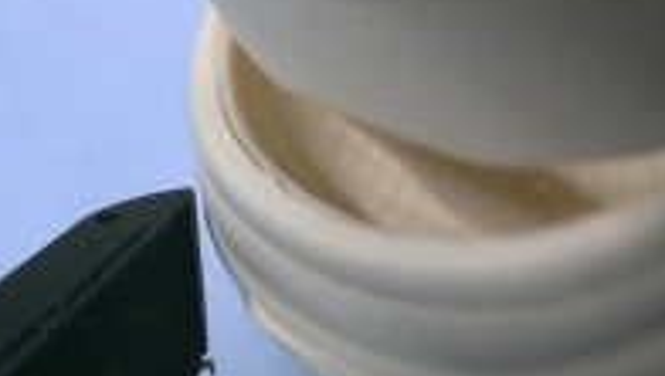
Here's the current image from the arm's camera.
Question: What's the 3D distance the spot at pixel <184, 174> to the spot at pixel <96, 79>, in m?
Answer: 0.044m

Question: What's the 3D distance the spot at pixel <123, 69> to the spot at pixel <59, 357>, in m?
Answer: 0.136m

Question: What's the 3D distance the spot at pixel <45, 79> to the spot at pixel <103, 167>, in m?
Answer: 0.039m

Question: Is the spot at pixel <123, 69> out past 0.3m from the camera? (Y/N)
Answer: N

